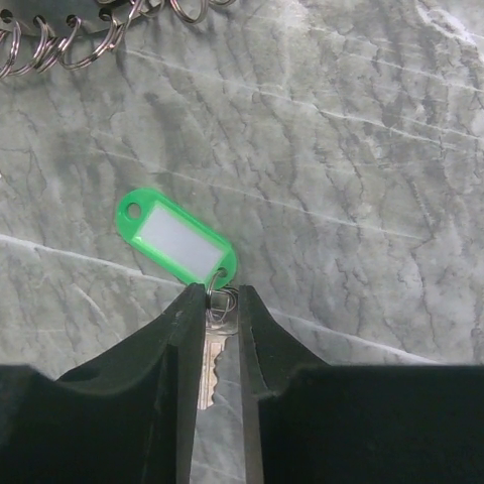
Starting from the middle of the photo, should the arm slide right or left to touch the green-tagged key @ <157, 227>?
Left.
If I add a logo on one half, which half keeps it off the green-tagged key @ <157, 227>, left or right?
Right.
